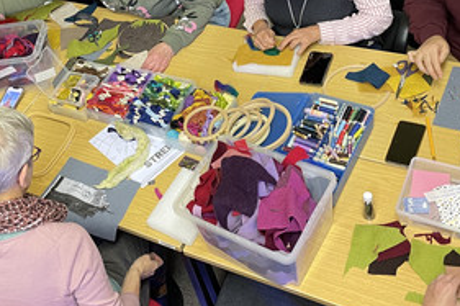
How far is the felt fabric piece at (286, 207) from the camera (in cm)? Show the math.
Endpoints: (303, 175), (264, 244)
Actual span ≈ 21.1 cm
Apparent span = sqrt((303 - 264)^2 + (244 - 175)^2) = 79 px
Focal length ≈ 580 px
Depth = focal length * actual span / apparent span = 580 * 21.1 / 79 = 154.9 cm
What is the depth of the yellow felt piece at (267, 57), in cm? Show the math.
Endpoints: (234, 54), (294, 55)
Actual span ≈ 22.6 cm
Apparent span = sqrt((294 - 234)^2 + (55 - 54)^2) = 60 px
Depth = focal length * actual span / apparent span = 580 * 22.6 / 60 = 218.5 cm
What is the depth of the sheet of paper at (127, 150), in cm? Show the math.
Endpoints: (108, 126), (160, 174)
Actual span ≈ 24.8 cm
Apparent span = sqrt((160 - 108)^2 + (174 - 126)^2) = 71 px
Depth = focal length * actual span / apparent span = 580 * 24.8 / 71 = 202.6 cm
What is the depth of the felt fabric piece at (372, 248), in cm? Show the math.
Endpoints: (350, 240), (406, 240)
Actual span ≈ 15.1 cm
Apparent span = 406 - 350 = 56 px
Depth = focal length * actual span / apparent span = 580 * 15.1 / 56 = 156.4 cm
